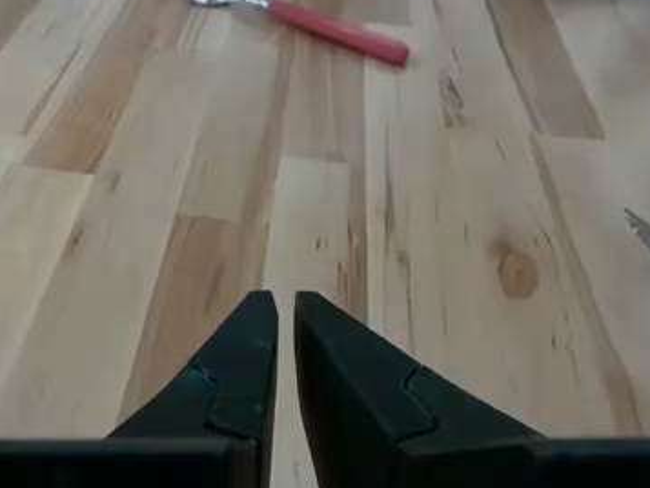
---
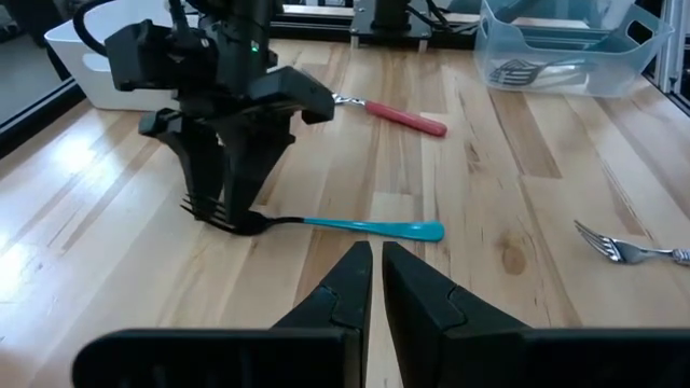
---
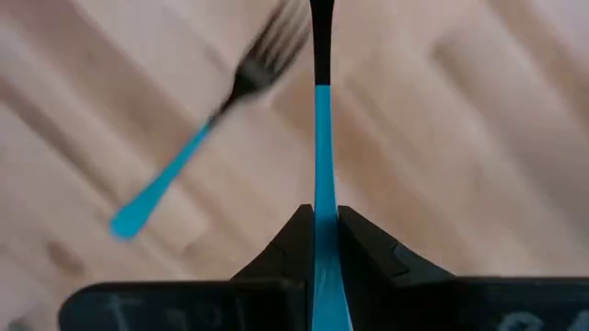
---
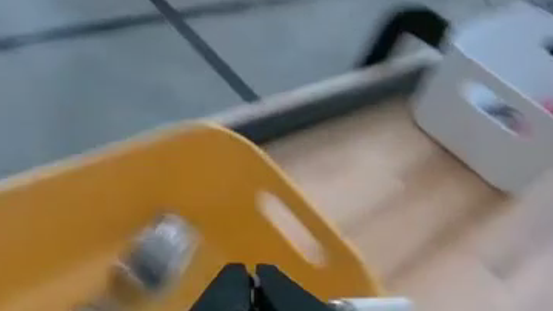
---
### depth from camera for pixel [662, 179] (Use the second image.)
12.8 inches

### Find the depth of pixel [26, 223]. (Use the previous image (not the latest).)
8.9 inches

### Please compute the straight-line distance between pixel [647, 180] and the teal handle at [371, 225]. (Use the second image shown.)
10.7 inches

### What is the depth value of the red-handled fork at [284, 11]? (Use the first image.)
14.9 inches

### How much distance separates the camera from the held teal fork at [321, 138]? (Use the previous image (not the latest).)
3.7 inches

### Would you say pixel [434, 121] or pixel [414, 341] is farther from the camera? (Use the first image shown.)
pixel [434, 121]

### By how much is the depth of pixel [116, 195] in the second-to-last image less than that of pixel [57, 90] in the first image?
3.7 inches

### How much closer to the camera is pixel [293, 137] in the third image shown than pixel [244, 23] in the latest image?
81.1 inches

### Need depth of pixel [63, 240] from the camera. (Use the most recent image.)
9.7 inches

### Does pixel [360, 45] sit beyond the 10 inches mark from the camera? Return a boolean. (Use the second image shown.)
true

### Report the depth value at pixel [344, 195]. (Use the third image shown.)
8.1 inches

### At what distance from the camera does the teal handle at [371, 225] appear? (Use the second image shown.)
10.8 inches

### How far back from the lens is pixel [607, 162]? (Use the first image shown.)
13.0 inches

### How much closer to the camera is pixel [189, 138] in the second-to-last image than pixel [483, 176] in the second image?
4.8 inches

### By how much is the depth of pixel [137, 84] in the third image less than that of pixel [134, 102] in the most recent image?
57.6 inches

